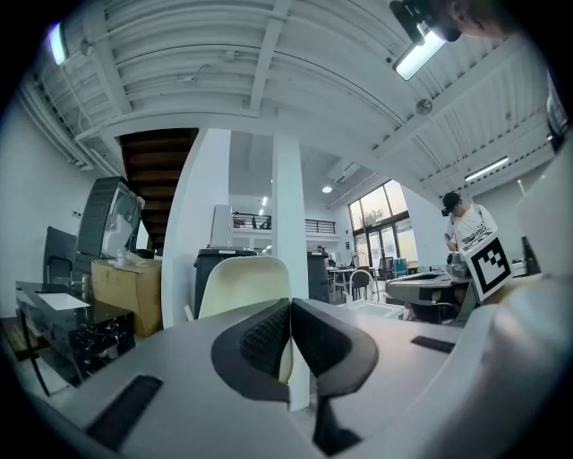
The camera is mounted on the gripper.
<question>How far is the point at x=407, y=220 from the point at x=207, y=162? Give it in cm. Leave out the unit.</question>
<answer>624.7</answer>
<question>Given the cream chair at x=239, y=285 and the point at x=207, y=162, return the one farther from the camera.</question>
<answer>point at x=207, y=162</answer>
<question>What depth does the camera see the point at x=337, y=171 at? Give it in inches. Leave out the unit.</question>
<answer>199.4</answer>
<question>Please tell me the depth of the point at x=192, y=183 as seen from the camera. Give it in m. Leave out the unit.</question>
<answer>1.089</answer>
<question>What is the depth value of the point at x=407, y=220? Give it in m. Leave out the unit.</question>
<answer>4.174</answer>
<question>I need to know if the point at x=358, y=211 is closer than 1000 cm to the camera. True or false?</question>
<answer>true</answer>
